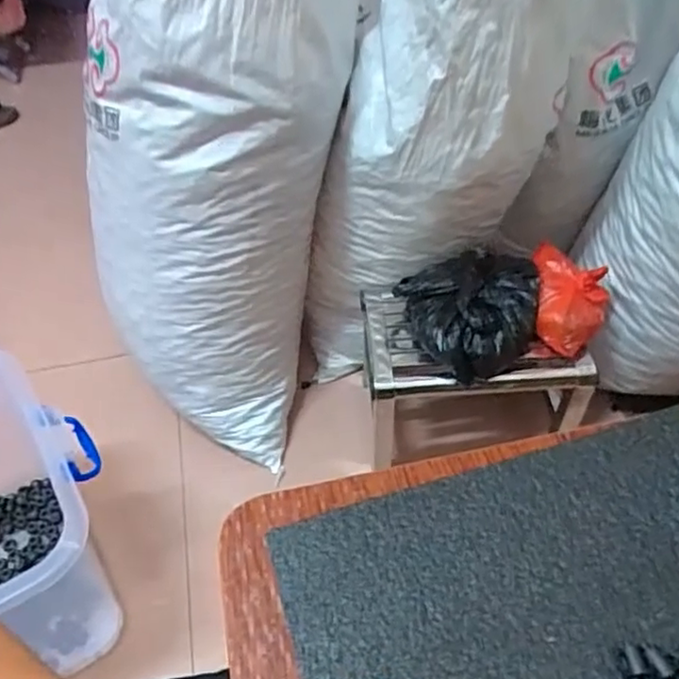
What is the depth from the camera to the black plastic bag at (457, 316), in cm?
84.7
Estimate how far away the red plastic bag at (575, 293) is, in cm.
85.9
